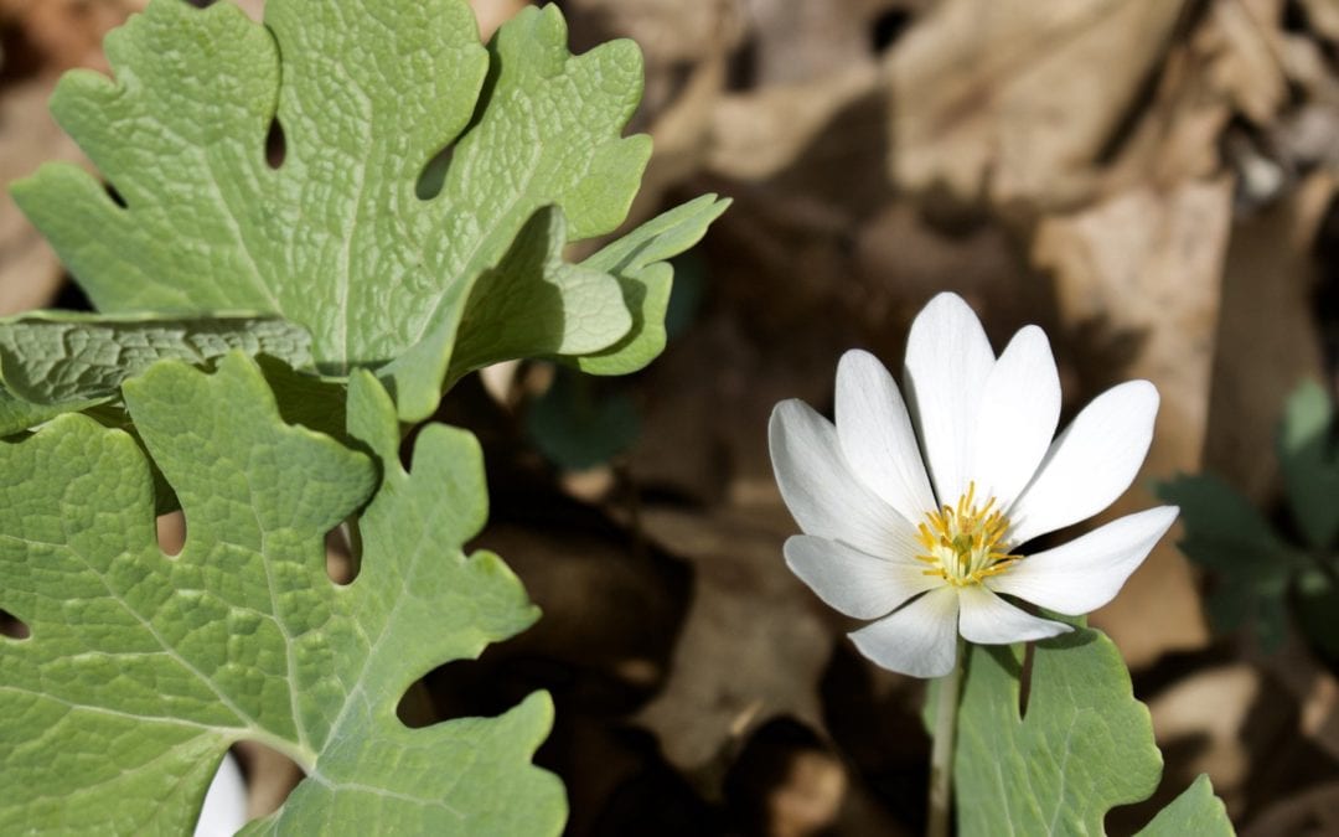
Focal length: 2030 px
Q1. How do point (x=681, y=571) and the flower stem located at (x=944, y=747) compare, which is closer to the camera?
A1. The flower stem located at (x=944, y=747)

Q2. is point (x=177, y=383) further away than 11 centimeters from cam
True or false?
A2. True

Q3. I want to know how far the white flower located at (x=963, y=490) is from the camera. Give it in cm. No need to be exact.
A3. About 24 centimeters

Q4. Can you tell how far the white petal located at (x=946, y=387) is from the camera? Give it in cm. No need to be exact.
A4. About 24 centimeters

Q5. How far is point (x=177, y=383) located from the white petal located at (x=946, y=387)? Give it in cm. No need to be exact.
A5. About 9 centimeters

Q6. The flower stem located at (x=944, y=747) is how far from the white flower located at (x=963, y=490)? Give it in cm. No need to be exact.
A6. About 3 centimeters

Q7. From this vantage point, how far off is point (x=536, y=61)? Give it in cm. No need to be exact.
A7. About 23 centimeters

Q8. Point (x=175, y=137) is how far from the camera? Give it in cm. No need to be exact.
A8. About 24 centimeters

